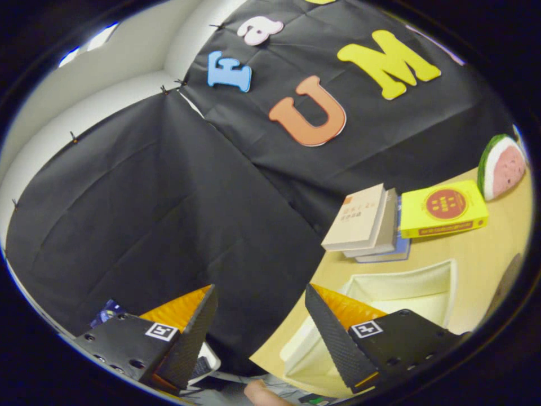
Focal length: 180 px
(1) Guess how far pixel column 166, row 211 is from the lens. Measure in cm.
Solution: 79.9 centimeters
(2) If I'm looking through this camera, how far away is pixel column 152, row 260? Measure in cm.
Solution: 68.5 centimeters
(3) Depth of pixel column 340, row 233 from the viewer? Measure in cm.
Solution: 52.2 centimeters
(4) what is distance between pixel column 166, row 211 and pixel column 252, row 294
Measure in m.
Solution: 0.639 meters
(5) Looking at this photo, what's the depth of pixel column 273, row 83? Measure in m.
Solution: 0.703 meters
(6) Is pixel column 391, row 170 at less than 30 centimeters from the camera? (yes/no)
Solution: no
